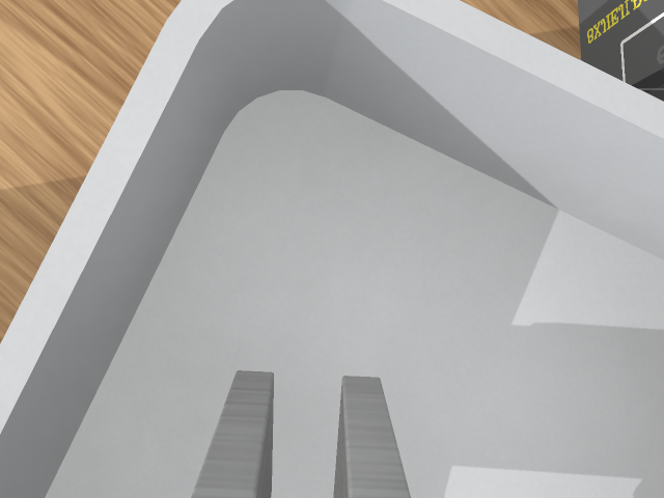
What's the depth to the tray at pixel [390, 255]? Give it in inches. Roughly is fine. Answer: 4 inches.
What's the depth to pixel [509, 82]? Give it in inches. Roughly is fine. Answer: 3 inches.
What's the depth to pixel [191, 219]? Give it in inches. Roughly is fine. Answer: 4 inches.
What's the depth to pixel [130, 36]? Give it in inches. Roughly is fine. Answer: 4 inches.
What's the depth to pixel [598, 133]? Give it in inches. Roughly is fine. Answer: 3 inches.
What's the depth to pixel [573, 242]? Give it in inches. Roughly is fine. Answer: 4 inches.
